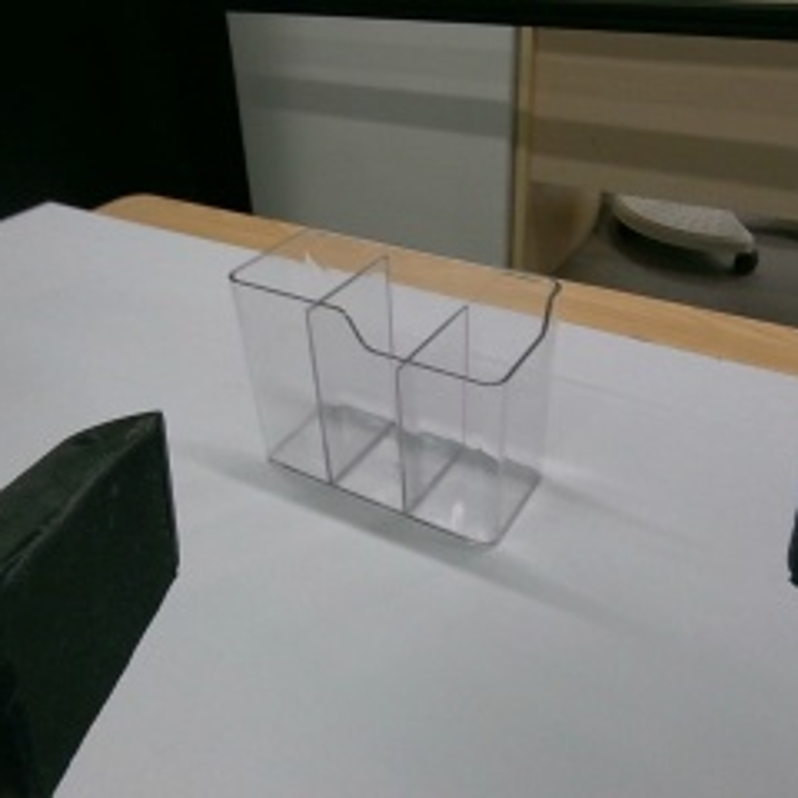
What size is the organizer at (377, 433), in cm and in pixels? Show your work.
Actual size ≈ 13.0 cm
Edges: (248, 356), (544, 417)
Apparent size = √((544 - 248)² + (417 - 356)²) = 302 px
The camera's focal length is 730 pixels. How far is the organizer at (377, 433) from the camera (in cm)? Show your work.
Distance from the camera = focal length × actual size / apparent size = 730 × 13.0 / 302 = 31.4 cm
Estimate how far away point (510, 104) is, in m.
1.431
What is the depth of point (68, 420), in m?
0.392
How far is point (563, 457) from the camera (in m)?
0.352
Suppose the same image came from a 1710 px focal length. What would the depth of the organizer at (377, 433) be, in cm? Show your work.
Distance from the camera = focal length × actual size / apparent size = 1710 × 13.0 / 302 = 73.6 cm
